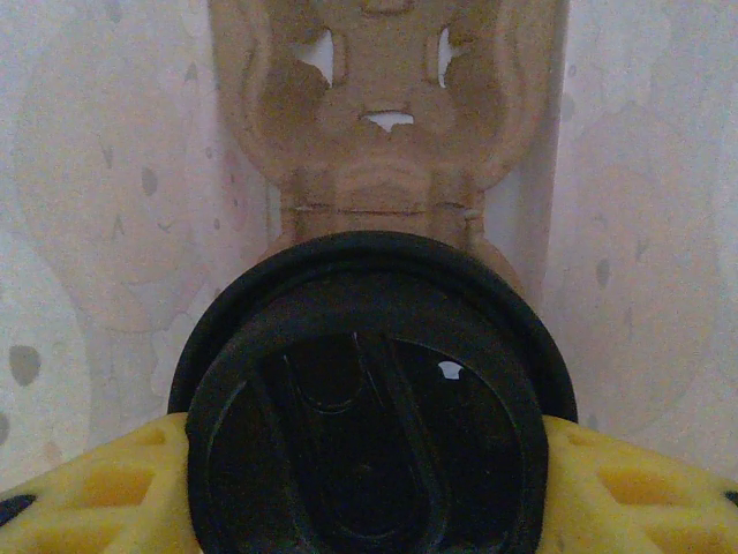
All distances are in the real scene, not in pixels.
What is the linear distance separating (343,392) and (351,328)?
1.3cm

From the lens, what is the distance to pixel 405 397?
0.263ft

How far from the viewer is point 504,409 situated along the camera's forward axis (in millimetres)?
80

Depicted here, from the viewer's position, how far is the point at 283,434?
0.08m

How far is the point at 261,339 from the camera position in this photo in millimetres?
78

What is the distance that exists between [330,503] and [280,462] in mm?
13

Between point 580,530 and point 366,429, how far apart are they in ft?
0.13

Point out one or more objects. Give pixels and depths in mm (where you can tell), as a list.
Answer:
- cardboard carrier (386,150)
- takeout coffee (358,381): 82 mm

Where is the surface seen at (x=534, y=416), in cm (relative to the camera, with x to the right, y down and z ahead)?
(2.9, 2.6, 8.1)

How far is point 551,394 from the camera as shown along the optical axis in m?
0.10

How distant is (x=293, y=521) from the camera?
3.27 inches

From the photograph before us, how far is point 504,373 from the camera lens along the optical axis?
0.08 metres

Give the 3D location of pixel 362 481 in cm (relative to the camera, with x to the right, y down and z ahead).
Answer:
(-0.2, 4.0, 8.5)

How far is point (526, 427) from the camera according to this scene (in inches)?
3.14

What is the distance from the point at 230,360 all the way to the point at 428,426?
0.04m

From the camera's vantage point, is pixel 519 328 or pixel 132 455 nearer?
pixel 132 455
